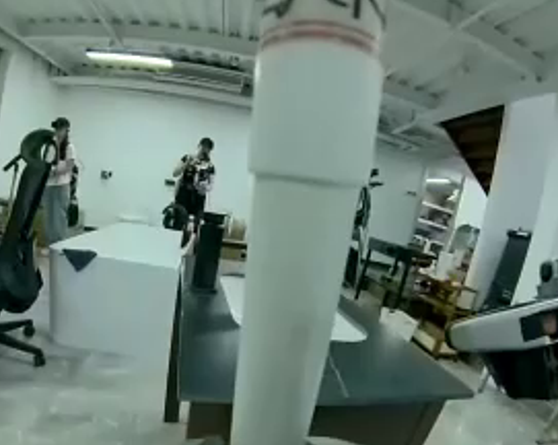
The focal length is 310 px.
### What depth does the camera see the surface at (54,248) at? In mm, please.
Approx. 1406 mm.

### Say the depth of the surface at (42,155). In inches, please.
Approx. 46.6 in.

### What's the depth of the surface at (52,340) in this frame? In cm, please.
Approx. 145.0 cm.

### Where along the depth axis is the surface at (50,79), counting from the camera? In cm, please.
Approx. 406.2 cm.

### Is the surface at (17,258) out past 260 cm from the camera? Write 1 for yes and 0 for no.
0

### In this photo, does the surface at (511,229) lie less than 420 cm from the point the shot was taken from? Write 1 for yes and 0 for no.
1

